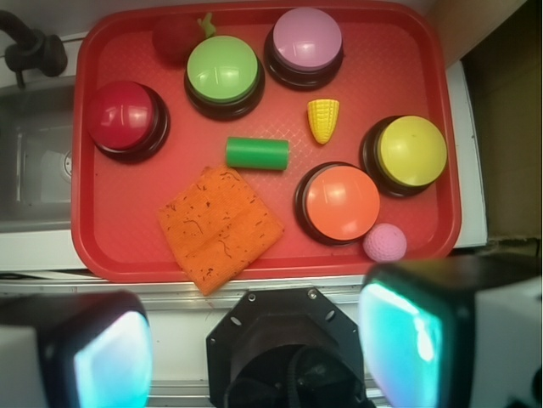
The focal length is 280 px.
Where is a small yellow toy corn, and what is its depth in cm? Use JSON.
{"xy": [324, 120], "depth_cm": 28.2}
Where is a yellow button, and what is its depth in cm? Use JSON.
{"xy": [411, 150], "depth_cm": 26.2}
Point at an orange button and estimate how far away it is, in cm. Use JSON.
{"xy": [341, 201], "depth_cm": 26.2}
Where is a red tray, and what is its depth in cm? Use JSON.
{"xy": [128, 238], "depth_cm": 29.8}
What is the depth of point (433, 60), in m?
0.294
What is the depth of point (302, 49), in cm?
27.9
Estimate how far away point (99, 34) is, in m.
0.306
